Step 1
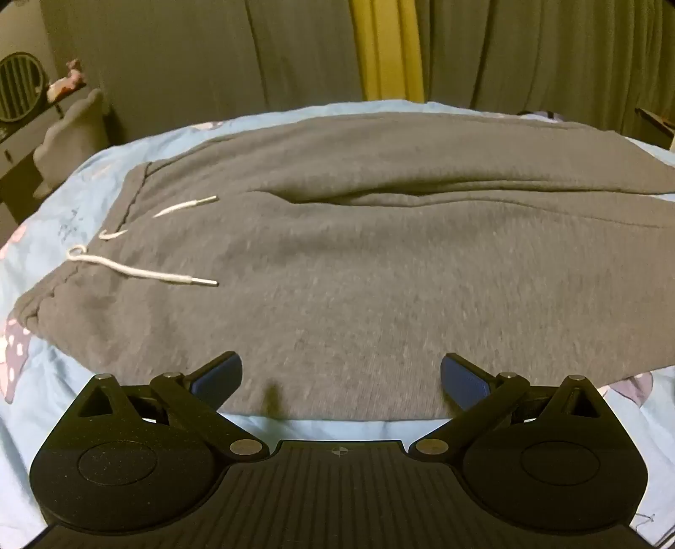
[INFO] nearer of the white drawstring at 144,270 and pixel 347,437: pixel 347,437
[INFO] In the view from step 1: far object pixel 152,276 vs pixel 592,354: pixel 152,276
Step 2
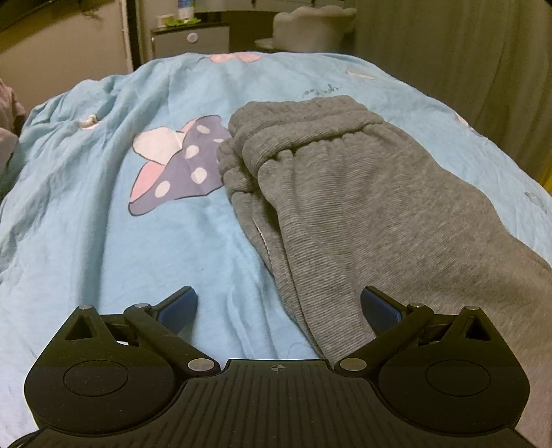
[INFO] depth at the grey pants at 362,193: 0.154 m
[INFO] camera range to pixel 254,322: 0.124 m
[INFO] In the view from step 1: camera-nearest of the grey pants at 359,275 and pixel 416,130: the grey pants at 359,275
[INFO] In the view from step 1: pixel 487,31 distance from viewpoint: 0.788 m
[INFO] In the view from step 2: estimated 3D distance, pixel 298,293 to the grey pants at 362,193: 0.081 m
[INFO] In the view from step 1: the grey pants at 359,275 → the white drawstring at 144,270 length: 0.185 m
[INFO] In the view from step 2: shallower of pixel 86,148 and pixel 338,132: pixel 338,132
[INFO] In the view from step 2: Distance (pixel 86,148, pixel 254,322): 0.228 m
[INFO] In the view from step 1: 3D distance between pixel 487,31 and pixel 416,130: 0.988 m
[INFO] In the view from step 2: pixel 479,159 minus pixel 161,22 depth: -0.612 m
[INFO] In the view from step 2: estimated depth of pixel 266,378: 0.056 m
